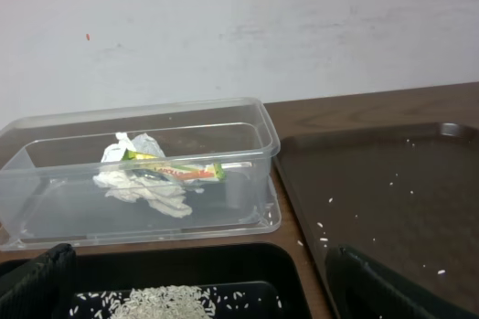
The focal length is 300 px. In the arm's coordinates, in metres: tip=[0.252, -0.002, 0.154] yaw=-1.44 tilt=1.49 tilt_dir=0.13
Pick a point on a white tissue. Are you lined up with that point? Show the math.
White tissue: at (131, 186)
Spot straight below the gripper: below the picture
Error right in the picture ~ -0.075 m
Error up in the picture ~ 0.166 m
Picture right, in the arm's axes = (cos(yaw), sin(yaw)) = (cos(-1.44), sin(-1.44)) = (0.130, -0.991)
Picture up, in the arm's axes = (-sin(yaw), cos(yaw)) = (0.991, 0.130)
Move = error right * picture right + error up * picture up = -0.075 * (0.130, -0.991) + 0.166 * (0.991, 0.130) = (0.155, 0.096) m
Goal = tip + move = (0.252, -0.002) + (0.155, 0.096) = (0.407, 0.094) m
Distance to move = sqrt(0.155**2 + 0.096**2) = 0.182 m
Lined up (within 0.02 m)? 0.182 >= 0.02, so no
